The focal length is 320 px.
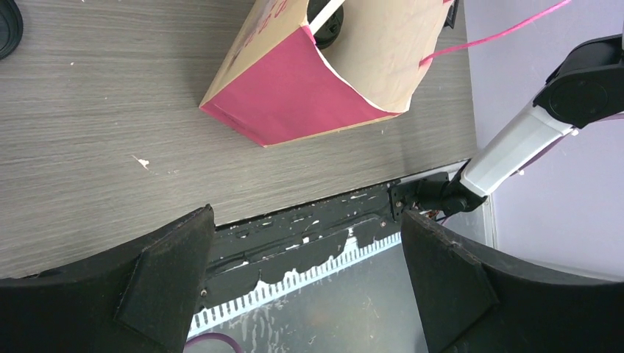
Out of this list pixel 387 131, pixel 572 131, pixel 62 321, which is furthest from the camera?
pixel 387 131

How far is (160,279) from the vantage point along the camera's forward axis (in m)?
0.098

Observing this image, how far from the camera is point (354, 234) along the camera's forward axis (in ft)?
1.903

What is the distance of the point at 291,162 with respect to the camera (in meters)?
0.506

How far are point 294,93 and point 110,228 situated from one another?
27.0cm

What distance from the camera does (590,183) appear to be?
688mm

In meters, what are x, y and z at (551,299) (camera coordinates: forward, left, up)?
(0.057, -0.043, -0.022)

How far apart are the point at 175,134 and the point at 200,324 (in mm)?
255

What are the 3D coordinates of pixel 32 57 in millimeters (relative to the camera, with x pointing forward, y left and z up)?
(326, 290, 125)

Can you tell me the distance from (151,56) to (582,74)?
1.609ft

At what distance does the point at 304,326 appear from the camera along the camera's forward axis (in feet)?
1.699

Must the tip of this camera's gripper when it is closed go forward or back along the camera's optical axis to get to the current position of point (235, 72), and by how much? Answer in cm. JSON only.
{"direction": "forward", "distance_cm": 15.4}

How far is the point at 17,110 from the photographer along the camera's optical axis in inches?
12.60

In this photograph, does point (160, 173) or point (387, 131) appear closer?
point (160, 173)

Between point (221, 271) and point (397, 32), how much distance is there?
372mm

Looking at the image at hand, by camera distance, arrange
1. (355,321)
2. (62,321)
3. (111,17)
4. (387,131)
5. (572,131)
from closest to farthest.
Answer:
(62,321) → (111,17) → (572,131) → (355,321) → (387,131)

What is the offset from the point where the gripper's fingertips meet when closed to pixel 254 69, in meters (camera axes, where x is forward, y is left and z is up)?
(0.123, 0.046, 0.112)

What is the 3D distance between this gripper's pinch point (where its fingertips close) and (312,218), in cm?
38.3

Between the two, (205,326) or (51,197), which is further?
(205,326)

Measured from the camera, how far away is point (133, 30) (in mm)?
379

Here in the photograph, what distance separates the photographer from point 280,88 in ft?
0.929

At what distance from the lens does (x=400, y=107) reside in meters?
0.254

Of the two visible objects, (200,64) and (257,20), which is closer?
(257,20)

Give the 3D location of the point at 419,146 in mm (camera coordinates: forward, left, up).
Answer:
(693, -234, 70)

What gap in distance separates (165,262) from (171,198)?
33.2 cm

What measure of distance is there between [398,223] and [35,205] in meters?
0.568

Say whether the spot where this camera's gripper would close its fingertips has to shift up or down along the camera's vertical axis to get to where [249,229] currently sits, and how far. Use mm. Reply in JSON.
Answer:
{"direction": "down", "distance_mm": 56}
